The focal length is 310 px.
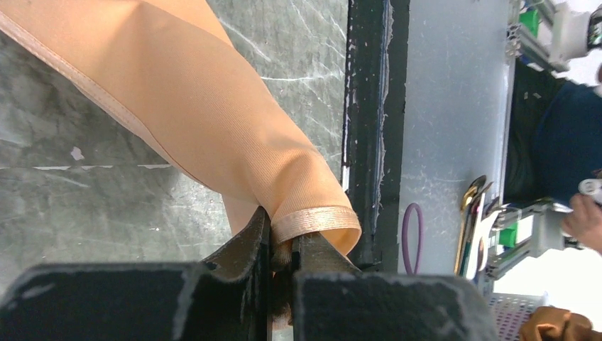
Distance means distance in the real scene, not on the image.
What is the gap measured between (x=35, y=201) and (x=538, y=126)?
111.2 cm

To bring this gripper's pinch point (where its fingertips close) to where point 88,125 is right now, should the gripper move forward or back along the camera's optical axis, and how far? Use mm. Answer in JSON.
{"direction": "forward", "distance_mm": 54}

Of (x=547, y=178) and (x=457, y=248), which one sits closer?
(x=457, y=248)

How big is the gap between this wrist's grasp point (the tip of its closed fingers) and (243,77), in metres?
0.068

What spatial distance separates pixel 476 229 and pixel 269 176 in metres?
0.622

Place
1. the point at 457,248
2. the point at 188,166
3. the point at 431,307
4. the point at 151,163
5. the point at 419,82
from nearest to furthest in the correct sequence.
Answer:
the point at 431,307
the point at 188,166
the point at 151,163
the point at 419,82
the point at 457,248

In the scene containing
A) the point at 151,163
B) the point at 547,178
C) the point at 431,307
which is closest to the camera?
the point at 431,307

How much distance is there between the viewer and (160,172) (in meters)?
0.236

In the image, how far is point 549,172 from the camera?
0.869m

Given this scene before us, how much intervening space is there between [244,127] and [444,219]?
0.510 m

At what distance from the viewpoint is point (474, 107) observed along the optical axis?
58.6 centimetres

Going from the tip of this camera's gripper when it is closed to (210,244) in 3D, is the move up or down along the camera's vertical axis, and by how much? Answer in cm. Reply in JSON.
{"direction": "down", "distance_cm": 4.5}

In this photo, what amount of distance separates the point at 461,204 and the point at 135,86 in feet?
1.935

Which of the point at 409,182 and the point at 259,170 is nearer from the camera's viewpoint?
the point at 259,170

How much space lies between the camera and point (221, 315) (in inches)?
1.65

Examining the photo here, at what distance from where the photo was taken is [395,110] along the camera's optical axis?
1.366 ft

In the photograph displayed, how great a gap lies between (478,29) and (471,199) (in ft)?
1.053

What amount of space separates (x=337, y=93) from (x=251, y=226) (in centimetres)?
27.2

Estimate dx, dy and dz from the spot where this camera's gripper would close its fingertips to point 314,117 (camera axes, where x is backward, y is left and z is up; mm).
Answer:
(-181, -21, 76)

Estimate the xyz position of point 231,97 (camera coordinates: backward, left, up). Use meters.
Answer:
(-0.142, 0.032, 0.035)

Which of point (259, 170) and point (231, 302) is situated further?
point (259, 170)

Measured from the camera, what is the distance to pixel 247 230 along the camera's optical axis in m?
0.103

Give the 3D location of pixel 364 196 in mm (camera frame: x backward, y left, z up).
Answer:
(-394, -83, -31)

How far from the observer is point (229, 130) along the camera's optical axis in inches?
5.41

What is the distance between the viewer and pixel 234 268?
0.073 metres

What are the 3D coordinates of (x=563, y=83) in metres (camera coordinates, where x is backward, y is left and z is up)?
(-0.920, -0.799, 0.270)

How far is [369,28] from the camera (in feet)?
1.218
